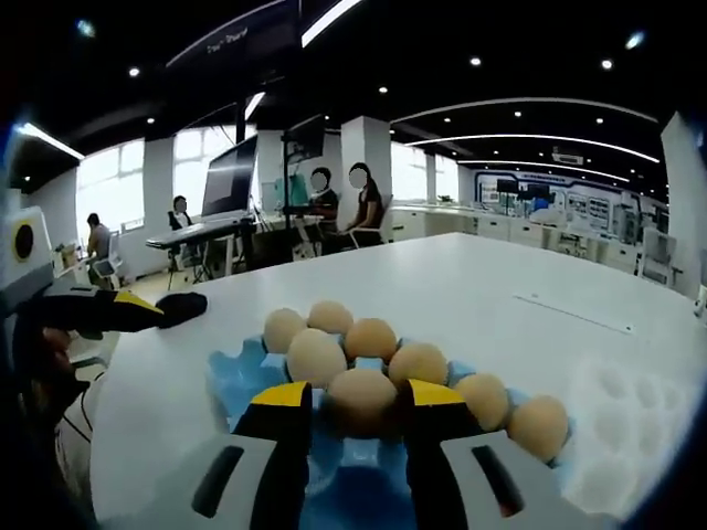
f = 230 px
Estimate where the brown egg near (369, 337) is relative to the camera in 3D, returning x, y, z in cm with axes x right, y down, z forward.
(0.9, 4.5, 16.2)
